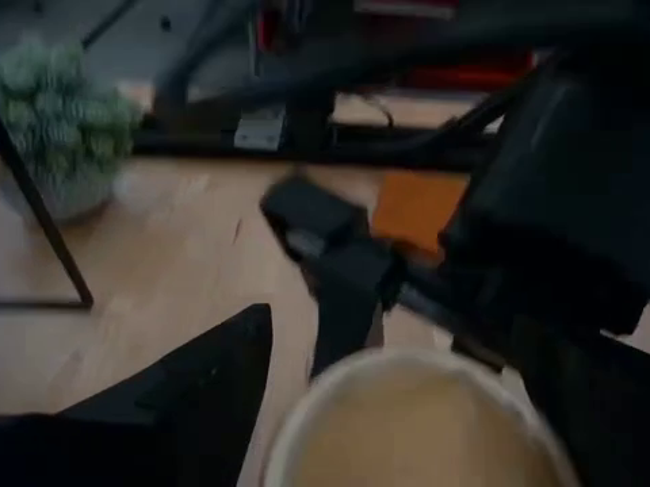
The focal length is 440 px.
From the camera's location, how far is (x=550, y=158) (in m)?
0.083

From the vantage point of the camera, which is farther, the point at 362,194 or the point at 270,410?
the point at 362,194

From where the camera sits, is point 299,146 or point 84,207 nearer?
point 84,207

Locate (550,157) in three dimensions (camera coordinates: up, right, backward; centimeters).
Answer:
(1.7, 4.4, -8.3)

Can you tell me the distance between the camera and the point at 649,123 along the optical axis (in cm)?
7.8

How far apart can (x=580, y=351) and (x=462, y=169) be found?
1.461ft

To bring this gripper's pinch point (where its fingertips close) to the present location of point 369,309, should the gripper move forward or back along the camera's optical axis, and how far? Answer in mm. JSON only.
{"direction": "forward", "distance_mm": 23}

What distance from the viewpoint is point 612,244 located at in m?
0.079

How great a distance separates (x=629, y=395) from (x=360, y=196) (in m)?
0.405

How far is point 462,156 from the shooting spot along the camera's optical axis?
1.632 ft

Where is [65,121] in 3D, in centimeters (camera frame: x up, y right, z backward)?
(9.4, -19.8, -34.7)

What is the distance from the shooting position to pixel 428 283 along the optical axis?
14.2cm

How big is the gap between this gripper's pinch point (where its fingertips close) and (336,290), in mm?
31

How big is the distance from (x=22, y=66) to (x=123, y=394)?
38.1cm

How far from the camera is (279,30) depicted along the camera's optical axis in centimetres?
41.6

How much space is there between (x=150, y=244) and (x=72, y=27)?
3123 millimetres

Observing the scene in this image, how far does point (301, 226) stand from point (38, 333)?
0.946 feet

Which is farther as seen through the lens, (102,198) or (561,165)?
(102,198)

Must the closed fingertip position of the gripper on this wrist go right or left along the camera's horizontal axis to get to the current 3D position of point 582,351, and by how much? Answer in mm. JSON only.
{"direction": "right", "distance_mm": 29}

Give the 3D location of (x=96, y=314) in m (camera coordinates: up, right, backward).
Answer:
(-0.055, -0.175, -0.348)

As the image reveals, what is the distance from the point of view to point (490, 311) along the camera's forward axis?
0.430ft

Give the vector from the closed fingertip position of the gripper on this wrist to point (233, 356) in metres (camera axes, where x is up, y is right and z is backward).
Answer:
(-0.001, -0.034, 0.027)

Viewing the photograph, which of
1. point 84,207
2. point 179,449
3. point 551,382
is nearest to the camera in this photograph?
point 179,449

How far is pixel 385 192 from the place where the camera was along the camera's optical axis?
45.4 cm

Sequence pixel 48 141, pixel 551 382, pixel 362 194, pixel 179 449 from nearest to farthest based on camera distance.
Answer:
pixel 179 449 → pixel 551 382 → pixel 48 141 → pixel 362 194

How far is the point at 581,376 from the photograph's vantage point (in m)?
0.077

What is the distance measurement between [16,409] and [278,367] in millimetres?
168
